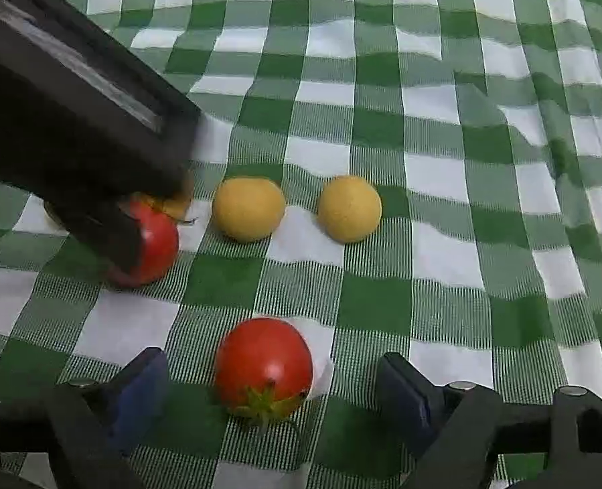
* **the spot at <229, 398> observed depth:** 14.1 cm.
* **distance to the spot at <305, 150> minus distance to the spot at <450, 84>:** -4.0 cm.
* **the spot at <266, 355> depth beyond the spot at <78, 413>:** 6.2 cm.
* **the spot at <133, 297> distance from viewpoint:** 17.9 cm.
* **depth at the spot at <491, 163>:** 24.7 cm.
